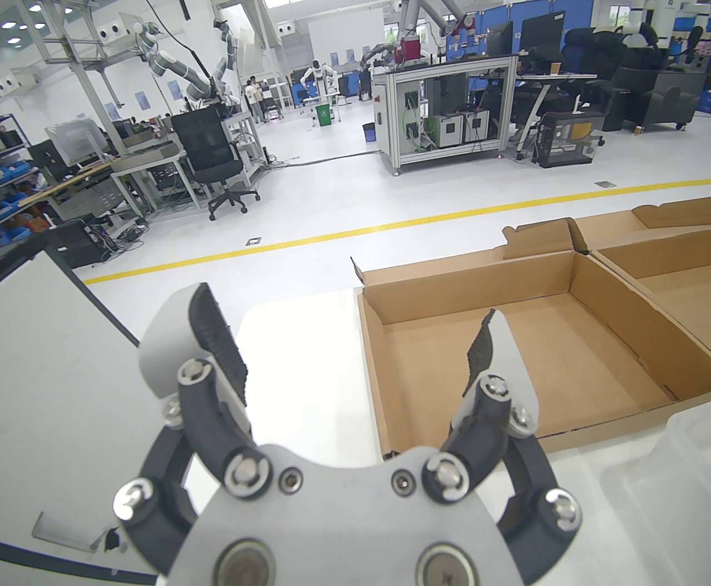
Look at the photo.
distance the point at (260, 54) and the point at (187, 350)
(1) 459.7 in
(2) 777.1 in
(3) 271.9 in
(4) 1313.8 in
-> 3
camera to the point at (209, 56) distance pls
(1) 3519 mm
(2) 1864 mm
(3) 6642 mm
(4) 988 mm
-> 1
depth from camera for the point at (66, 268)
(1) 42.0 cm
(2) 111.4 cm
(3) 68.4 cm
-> 1
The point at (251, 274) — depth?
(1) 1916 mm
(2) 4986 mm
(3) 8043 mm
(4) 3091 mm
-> 1
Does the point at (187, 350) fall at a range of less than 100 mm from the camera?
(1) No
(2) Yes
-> 2
